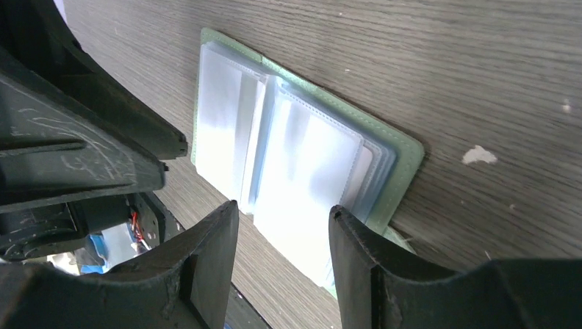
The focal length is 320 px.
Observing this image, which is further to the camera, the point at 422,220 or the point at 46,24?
the point at 46,24

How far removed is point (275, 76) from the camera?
166mm

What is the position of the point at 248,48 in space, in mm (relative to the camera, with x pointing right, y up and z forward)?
(-25, 66, 183)

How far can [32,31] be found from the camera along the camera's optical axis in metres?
0.156

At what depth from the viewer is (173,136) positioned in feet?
0.586

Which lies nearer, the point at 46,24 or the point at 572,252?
the point at 572,252

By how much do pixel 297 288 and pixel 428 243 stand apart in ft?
0.349

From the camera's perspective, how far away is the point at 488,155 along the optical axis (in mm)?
107

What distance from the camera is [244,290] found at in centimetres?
26.7

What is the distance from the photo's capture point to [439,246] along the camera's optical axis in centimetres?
12.8

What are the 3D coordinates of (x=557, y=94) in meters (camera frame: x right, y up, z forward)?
(0.076, 0.020, 0.091)

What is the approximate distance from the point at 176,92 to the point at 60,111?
14.6 cm

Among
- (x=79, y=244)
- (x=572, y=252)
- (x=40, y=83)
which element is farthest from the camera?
(x=79, y=244)

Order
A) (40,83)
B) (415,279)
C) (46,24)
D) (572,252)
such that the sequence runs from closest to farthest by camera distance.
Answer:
(415,279), (572,252), (40,83), (46,24)

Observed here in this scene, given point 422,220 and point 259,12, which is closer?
point 422,220

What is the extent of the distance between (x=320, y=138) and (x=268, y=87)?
0.139ft

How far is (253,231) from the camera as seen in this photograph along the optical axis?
0.233 metres

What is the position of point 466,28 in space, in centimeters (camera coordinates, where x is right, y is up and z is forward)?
(5.7, 4.4, 10.3)

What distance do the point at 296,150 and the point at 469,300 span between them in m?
0.124

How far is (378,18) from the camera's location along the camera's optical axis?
12.4cm

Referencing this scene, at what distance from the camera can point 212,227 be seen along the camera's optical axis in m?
0.108

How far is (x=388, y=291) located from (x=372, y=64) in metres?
0.097

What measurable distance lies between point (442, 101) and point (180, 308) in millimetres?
106
